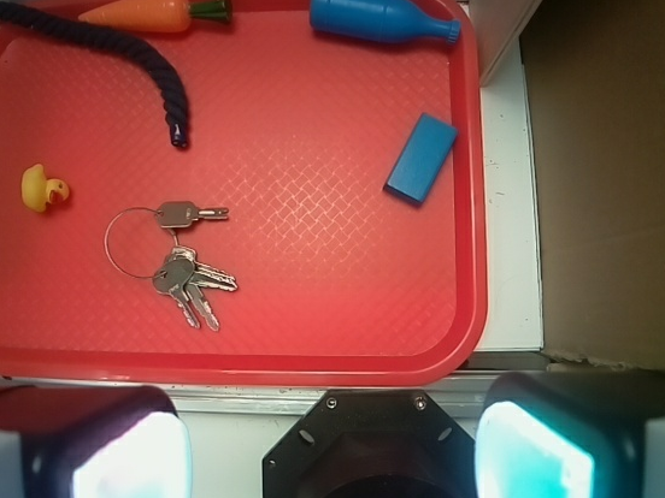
What's the 3D distance the blue bottle at <376, 13> to the blue block at <421, 159>? 11.3 cm.
Where along the depth axis is point <496, 201>, counting from the camera? 29.8 cm.
Estimate how far from the lens the blue block at <421, 159> is. 28.9 cm.
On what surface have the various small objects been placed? A red textured tray
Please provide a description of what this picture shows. The picture shows a top-down view of a red tray holding a toy carrot, a blue bottle, a blue block, a dark rope, a small yellow duck and a ring of keys, with parts of a gripper visible at the bottom edge.
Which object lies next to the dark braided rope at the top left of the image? The orange toy carrot lies next to the dark rope.
Along the viewing direction, how far away is the yellow duck at <43, 188>? 28.2 cm.
